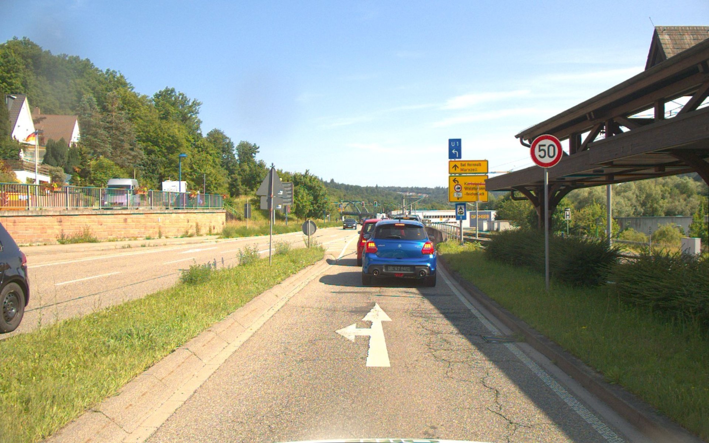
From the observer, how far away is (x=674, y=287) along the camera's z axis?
317 inches

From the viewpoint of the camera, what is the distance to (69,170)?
68168 mm

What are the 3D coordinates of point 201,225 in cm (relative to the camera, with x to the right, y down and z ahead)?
(-1065, 47, 3988)

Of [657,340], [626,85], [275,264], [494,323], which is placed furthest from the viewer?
[275,264]

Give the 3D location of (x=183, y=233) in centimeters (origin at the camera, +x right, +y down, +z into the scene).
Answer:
(-1085, 90, 3666)

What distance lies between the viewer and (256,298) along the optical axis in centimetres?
993

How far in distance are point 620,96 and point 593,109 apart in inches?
31.6

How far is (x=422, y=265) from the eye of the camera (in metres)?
13.4

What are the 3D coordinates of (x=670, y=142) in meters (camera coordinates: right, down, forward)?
(4.99, -1.16, 9.59)

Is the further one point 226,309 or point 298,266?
point 298,266

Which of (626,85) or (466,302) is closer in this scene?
(466,302)

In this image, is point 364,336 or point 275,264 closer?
point 364,336

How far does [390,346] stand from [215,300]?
3310 millimetres

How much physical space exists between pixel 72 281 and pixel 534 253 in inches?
441

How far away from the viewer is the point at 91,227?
27.4 meters

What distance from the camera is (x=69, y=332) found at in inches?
252

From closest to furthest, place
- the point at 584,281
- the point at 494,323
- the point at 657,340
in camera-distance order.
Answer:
the point at 657,340, the point at 494,323, the point at 584,281

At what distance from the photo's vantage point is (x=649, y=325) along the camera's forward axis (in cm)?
769

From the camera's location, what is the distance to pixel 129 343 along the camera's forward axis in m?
6.01

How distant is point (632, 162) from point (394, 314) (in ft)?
24.0

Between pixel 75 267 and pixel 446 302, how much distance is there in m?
11.2

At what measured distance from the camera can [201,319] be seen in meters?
7.36

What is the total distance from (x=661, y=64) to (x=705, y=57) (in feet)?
3.33
